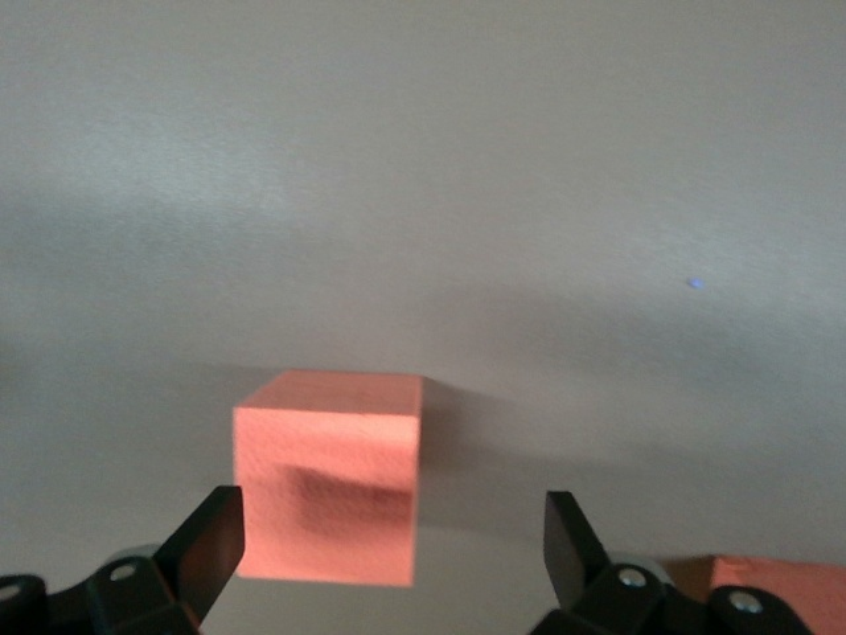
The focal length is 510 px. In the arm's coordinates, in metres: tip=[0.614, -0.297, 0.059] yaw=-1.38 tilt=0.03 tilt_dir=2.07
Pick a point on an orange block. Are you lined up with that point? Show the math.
Orange block: at (329, 491)
Spot straight below the gripper: (395, 512)
Error right in the image ≈ -0.021 m
Error up in the image ≈ 0.007 m
Image right, in the arm's axes = (cos(yaw), sin(yaw)) = (cos(-1.38), sin(-1.38)) = (0.190, -0.982)
Image up, in the arm's axes = (-sin(yaw), cos(yaw)) = (0.982, 0.190)
Move = error right × image right + error up × image up = -0.021 × (0.190, -0.982) + 0.007 × (0.982, 0.190) = (0.003, 0.022) m
Target = tip + move = (0.614, -0.297) + (0.003, 0.022) = (0.617, -0.275) m
Distance to move = √(0.003² + 0.022²) = 0.022 m
Lined up (within 0.02 m)? 0.022 ≥ 0.02, so no
